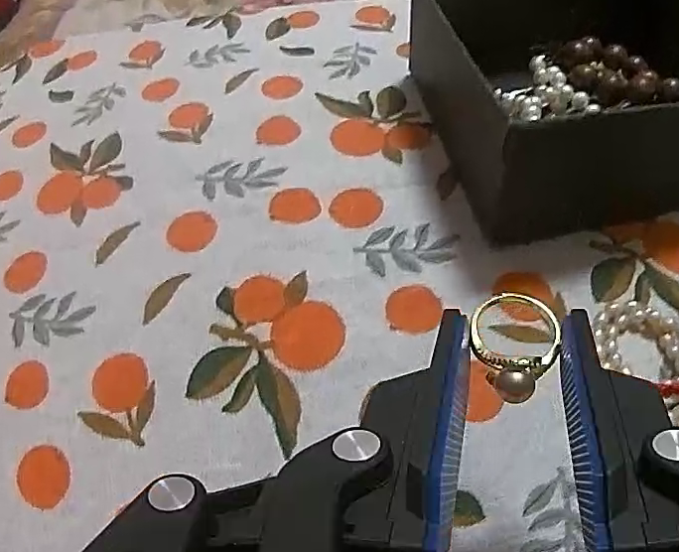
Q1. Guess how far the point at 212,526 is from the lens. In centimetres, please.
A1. 8.0 centimetres or so.

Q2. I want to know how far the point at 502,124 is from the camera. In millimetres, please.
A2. About 178 millimetres.

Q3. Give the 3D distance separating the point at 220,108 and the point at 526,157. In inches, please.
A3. roughly 6.4 inches

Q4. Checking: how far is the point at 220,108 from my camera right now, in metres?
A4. I'd estimate 0.288 metres.

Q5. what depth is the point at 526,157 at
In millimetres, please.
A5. It's about 183 millimetres away.

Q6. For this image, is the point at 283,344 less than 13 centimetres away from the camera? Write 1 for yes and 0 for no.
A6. 0

